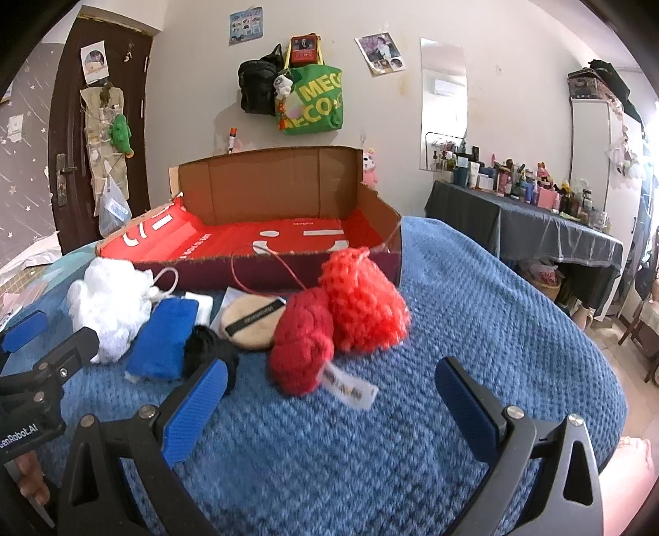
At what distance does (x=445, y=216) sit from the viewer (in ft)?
3.754

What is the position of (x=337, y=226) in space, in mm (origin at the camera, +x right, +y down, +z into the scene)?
(13, -104, 427)

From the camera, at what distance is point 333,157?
407 mm

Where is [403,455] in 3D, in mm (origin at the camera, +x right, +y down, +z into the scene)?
(36, 84, 101)

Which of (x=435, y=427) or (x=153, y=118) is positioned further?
(x=153, y=118)

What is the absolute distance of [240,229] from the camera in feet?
1.357

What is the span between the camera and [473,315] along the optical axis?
19.9cm

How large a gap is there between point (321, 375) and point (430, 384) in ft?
0.228

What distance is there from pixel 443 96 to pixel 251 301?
1540mm

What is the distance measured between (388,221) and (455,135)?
4.485 ft

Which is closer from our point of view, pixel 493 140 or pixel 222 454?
pixel 222 454

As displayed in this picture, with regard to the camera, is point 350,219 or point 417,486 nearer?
point 417,486

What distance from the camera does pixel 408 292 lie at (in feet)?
0.787

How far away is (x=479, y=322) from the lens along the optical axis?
18.9 cm

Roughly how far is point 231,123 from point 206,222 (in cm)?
109.3

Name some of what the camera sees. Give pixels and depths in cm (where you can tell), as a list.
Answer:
- round tan puff [251,322]: 17.7 cm
- black pouf [210,351]: 13.3 cm
- orange-red mesh pouf [363,301]

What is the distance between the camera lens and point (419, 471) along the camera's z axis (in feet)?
0.299

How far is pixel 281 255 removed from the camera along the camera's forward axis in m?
0.214
